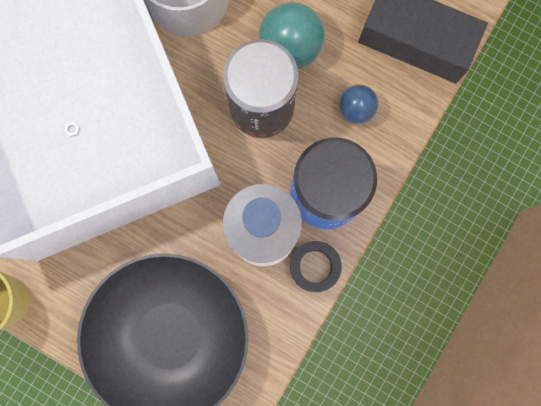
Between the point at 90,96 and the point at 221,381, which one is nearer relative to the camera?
the point at 221,381

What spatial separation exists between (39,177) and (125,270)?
140 mm

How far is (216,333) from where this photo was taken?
2.448 feet

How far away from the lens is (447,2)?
0.792 metres

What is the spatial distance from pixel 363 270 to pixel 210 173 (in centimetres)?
106.8

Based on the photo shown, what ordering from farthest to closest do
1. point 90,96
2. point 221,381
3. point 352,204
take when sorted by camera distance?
point 90,96 > point 221,381 > point 352,204

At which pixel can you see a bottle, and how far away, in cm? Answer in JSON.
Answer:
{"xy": [262, 224], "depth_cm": 57.9}

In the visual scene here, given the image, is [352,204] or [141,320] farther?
[141,320]

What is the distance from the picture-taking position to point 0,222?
67.0cm

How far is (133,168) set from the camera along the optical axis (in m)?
0.768

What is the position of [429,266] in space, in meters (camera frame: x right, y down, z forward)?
(0.360, 0.142, 1.703)

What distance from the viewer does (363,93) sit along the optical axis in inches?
29.18

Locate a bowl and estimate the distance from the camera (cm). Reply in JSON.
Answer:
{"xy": [162, 334], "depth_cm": 74.9}

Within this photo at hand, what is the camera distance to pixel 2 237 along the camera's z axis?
0.658 m

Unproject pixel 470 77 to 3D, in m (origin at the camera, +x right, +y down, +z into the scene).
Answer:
(0.465, -0.292, 1.751)

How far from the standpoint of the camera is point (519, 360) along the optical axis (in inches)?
47.81

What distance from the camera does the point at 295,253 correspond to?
0.743 metres

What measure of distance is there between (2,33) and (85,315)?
1.015 ft

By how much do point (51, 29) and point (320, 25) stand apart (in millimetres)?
281
